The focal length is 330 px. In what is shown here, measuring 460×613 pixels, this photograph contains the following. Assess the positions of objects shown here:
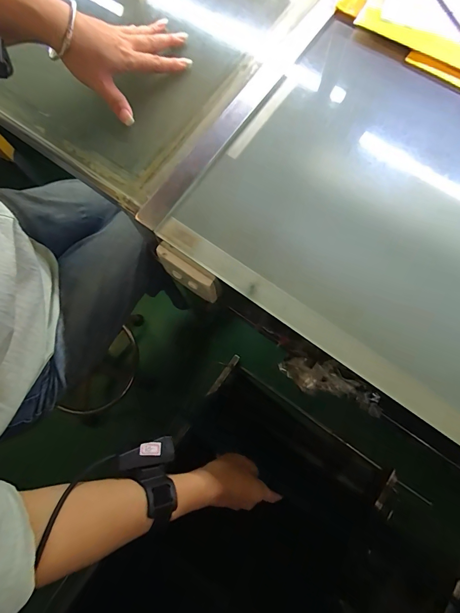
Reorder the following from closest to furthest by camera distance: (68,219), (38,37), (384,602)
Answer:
(38,37) < (68,219) < (384,602)

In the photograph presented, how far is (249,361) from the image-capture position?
1068 millimetres

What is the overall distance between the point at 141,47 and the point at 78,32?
0.269ft

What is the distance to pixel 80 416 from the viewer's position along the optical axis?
3.357 feet

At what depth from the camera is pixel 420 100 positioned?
0.457m

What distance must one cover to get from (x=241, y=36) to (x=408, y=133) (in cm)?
45.2

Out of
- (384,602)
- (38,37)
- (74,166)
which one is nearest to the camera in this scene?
(38,37)

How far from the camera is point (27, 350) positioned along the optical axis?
1.261ft

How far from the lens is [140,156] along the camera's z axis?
42.3 cm

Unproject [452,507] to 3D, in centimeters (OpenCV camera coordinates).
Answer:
(64.5, 58.1, 96.5)

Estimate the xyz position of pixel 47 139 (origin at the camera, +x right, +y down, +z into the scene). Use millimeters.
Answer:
(-232, -212, 423)

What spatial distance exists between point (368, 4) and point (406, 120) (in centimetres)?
15.9

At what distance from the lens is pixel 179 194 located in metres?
0.401

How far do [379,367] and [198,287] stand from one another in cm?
24.3

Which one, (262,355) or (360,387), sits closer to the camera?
(360,387)

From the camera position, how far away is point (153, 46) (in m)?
0.417

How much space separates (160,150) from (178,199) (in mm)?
81

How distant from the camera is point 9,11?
329 millimetres

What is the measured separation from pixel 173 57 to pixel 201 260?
0.270 m

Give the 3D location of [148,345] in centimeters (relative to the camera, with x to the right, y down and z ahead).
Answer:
(-27.6, 13.3, 112.6)

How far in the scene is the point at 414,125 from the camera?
485mm

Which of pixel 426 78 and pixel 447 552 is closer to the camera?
pixel 426 78
